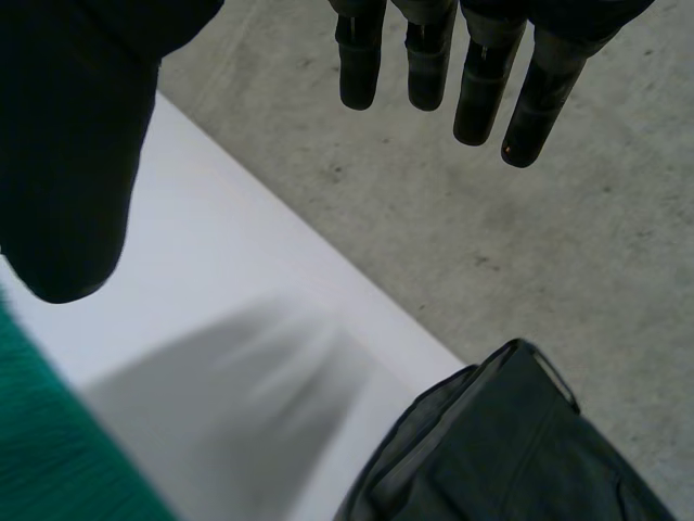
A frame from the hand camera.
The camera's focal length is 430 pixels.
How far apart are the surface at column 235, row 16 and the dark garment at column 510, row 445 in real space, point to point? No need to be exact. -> It comes to 560 millimeters.
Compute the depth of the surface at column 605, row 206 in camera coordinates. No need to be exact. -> That's 449 millimeters.
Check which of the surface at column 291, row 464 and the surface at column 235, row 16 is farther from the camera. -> The farther one is the surface at column 235, row 16.
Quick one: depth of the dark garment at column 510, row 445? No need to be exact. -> Looks like 205 millimeters.
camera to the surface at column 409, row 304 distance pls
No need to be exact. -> I'd say 523 millimeters.
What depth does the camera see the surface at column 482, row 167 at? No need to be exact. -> Maybe 479 millimeters.
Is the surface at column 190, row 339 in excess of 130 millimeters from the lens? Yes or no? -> yes
